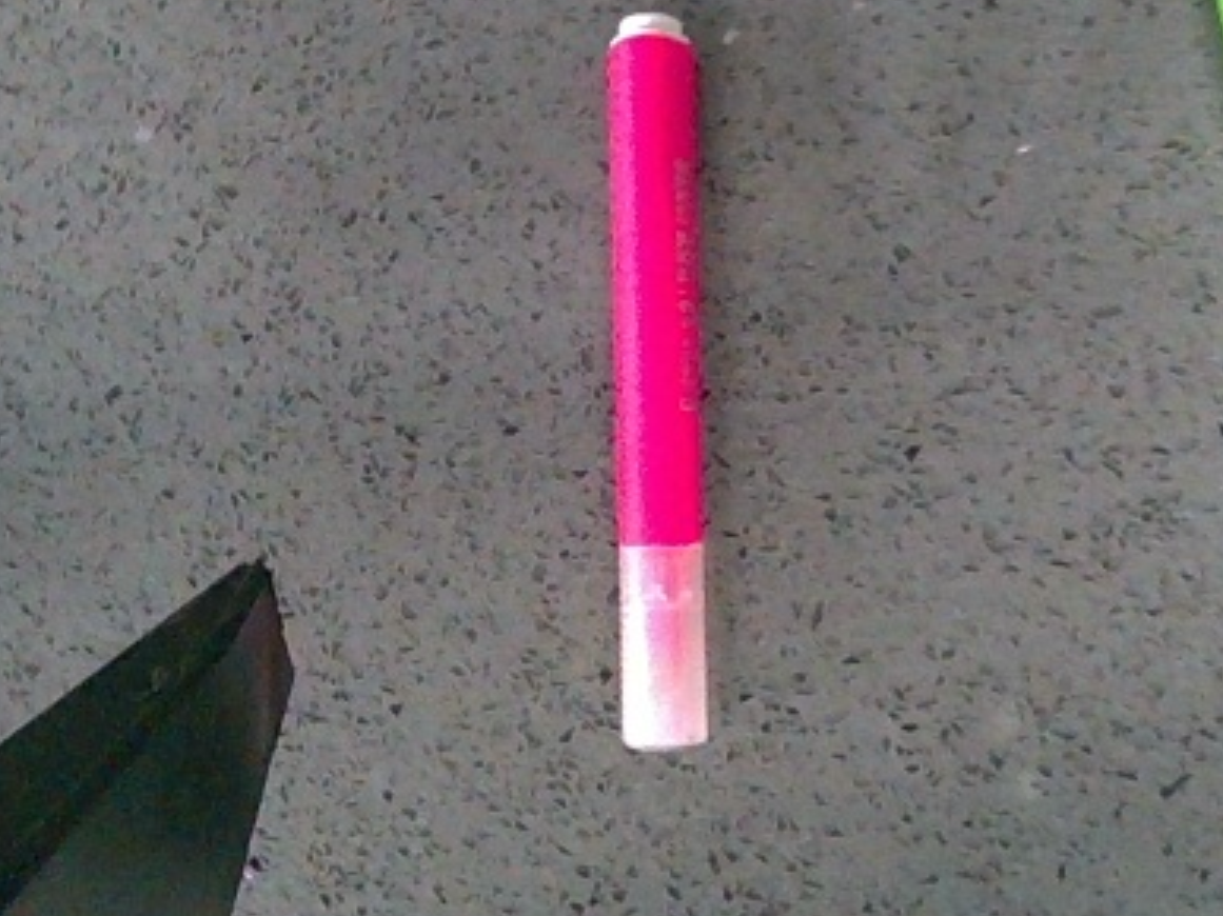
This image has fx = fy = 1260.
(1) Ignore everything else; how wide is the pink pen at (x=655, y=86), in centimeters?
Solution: 1.5 cm.
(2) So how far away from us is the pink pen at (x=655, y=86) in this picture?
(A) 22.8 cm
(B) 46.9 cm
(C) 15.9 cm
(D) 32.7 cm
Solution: (A) 22.8 cm
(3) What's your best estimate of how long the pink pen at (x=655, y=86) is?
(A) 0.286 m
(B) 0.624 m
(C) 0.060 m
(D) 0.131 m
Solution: (D) 0.131 m
